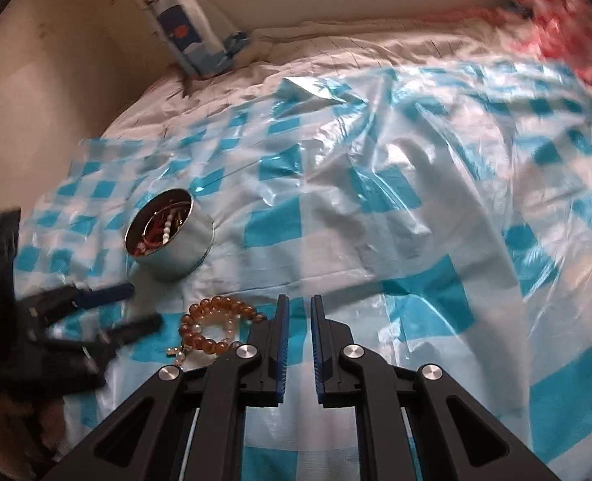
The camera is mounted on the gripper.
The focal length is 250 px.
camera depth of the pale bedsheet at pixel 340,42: 59.5 centimeters
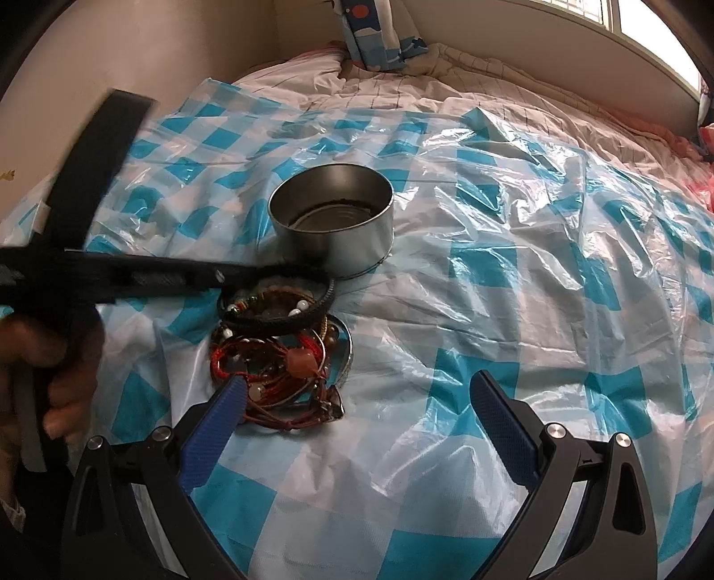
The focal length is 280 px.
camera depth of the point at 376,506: 9.7 centimeters
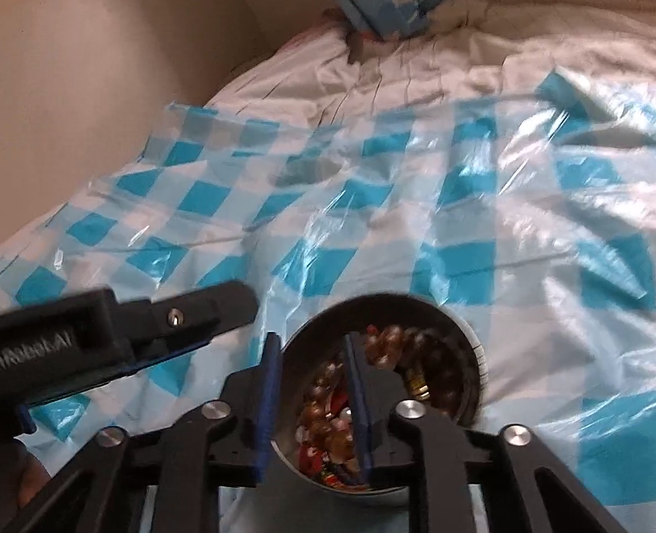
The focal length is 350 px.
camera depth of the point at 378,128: 44.3 centimeters
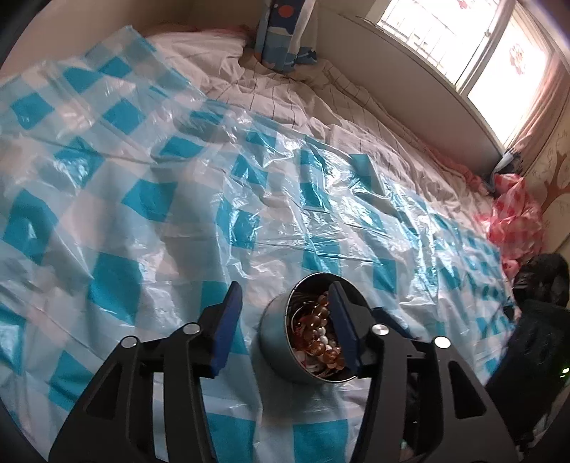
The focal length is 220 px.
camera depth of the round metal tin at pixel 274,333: 15.5 centimeters
